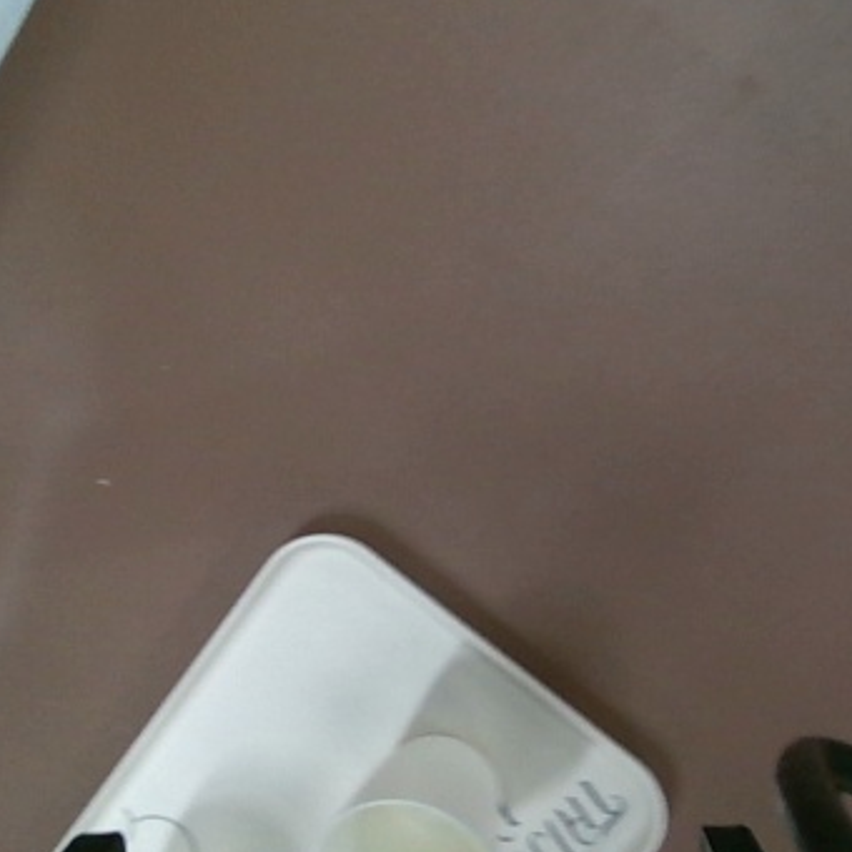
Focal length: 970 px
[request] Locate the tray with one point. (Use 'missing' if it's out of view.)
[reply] (327, 637)
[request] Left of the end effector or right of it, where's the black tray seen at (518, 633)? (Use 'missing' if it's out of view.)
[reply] missing
